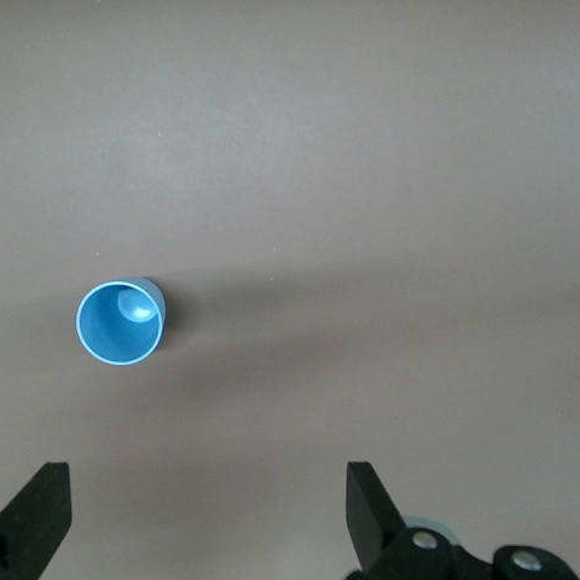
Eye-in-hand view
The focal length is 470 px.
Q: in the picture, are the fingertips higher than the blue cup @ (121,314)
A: No.
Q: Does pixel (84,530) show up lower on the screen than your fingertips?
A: Yes.
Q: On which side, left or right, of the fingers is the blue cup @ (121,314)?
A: Left.
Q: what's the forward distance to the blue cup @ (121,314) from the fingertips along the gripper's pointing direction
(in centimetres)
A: About 35.5 cm.
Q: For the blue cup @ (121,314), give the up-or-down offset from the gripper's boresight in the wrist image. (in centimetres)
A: Up by 1.0 cm.
